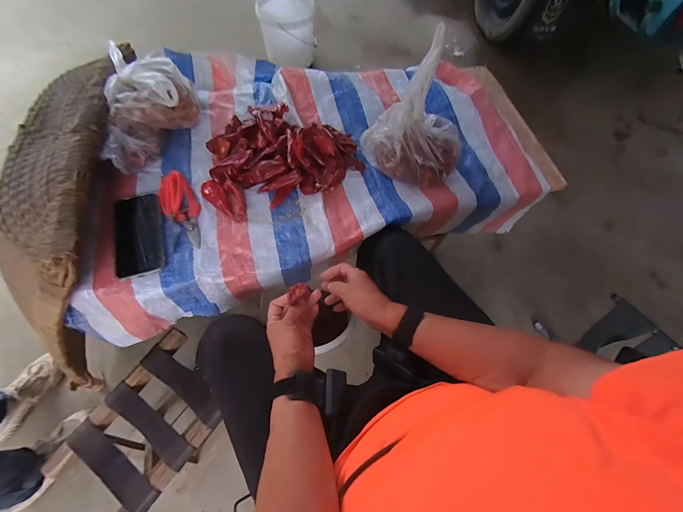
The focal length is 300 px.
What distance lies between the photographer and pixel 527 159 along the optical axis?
0.65 meters

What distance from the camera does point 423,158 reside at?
1.855 feet

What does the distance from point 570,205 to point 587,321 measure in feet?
1.46

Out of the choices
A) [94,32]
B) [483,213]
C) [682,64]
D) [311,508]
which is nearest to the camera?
[311,508]

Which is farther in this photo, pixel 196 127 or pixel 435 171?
pixel 196 127

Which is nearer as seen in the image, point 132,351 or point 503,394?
point 503,394

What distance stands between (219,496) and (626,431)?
0.90m

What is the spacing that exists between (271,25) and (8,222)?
1.27 meters

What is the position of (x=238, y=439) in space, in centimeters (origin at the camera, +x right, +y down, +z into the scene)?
(-14.2, 25.4, 40.9)

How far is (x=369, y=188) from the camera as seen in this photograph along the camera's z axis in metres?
0.60

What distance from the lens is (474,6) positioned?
5.281 feet

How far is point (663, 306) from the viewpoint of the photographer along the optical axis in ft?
3.55

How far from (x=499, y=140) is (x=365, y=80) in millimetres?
351

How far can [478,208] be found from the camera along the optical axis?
0.62 meters

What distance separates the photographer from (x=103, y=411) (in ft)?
1.94

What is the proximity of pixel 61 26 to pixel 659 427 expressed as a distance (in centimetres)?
240.8

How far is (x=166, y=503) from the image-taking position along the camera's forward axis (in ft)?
2.42

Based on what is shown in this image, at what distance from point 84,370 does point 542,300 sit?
145.8 centimetres

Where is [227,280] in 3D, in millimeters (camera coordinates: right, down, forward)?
(-203, 43, 525)

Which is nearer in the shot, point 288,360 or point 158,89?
point 288,360

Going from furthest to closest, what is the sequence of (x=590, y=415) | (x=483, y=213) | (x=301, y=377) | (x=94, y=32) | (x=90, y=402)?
(x=94, y=32)
(x=90, y=402)
(x=483, y=213)
(x=301, y=377)
(x=590, y=415)

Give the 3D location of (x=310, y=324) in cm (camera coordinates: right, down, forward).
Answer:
(-5.3, 11.6, 49.7)

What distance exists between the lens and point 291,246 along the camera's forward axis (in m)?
0.54
